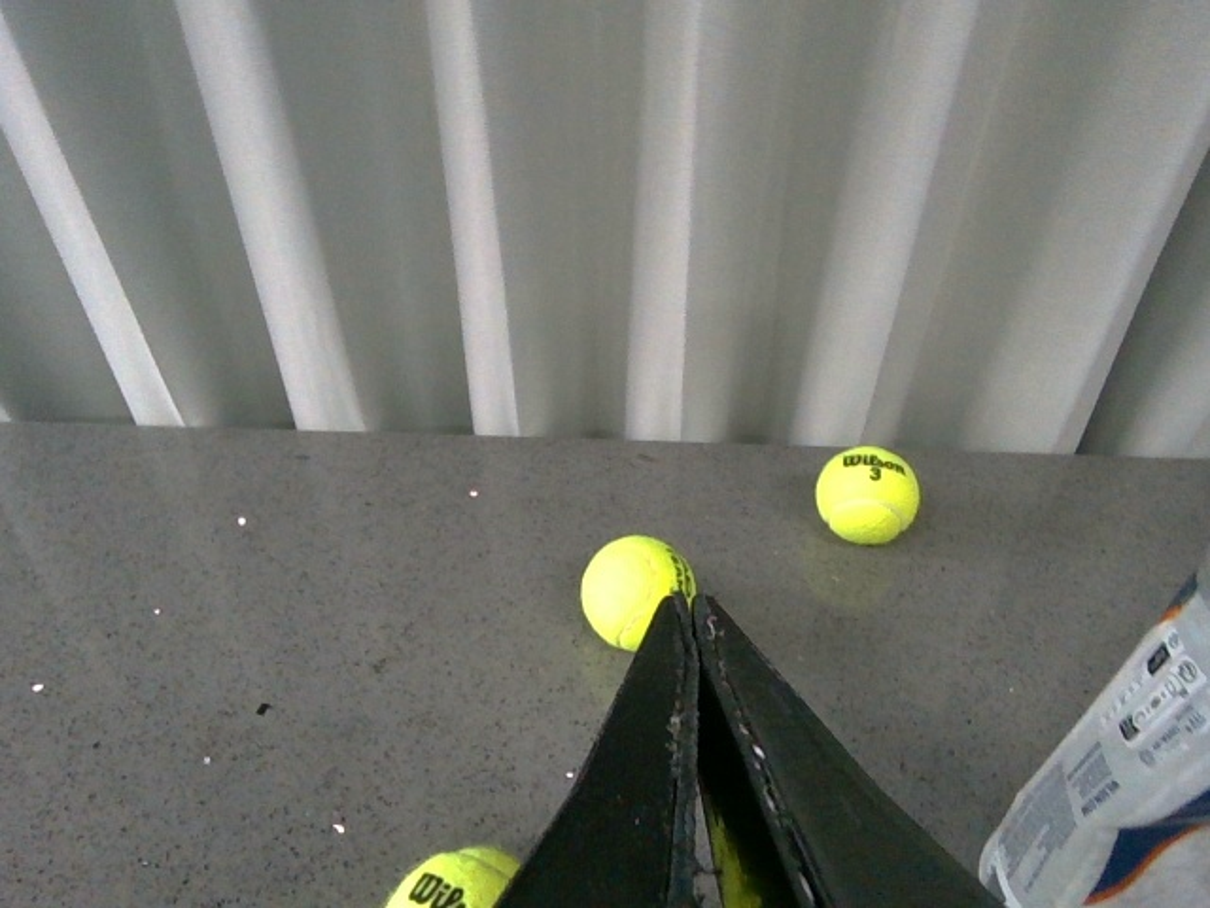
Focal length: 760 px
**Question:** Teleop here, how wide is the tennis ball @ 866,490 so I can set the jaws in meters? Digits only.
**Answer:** 0.067

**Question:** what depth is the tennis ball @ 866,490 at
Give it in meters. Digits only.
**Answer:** 0.503

